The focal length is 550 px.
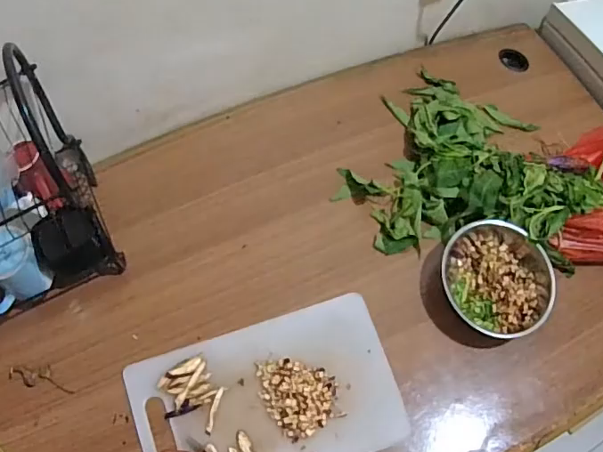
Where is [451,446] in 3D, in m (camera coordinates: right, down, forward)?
(0.219, 0.303, 0.708)

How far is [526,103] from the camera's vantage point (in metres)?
0.999

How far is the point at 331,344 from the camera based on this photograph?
2.513 feet

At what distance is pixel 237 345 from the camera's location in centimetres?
76.5

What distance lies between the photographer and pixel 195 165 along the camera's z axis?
0.905m

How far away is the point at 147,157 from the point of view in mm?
908

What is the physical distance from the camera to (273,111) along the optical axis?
0.964m

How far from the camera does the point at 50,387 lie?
729mm

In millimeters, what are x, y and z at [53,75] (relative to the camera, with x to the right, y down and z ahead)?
(-360, -239, 740)

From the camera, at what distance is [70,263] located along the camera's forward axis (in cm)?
72.0

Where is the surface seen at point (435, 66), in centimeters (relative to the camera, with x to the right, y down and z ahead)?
(26.5, -31.5, 102.0)

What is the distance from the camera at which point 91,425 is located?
0.705 meters
